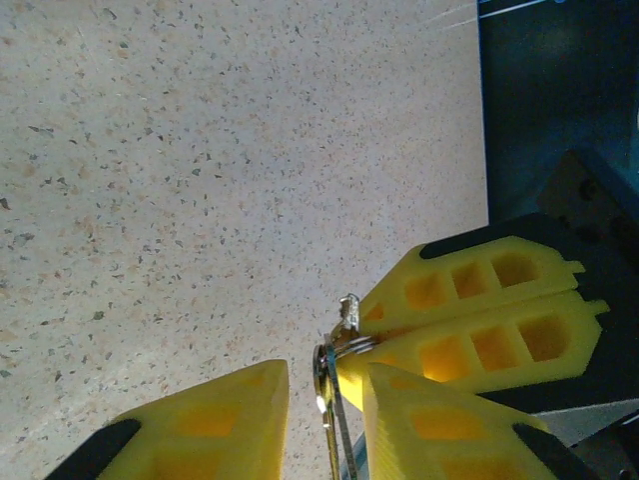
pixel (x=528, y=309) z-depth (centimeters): 9
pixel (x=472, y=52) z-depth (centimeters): 49
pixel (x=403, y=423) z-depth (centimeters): 6
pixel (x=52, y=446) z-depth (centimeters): 13
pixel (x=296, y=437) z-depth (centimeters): 24
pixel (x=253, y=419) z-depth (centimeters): 6
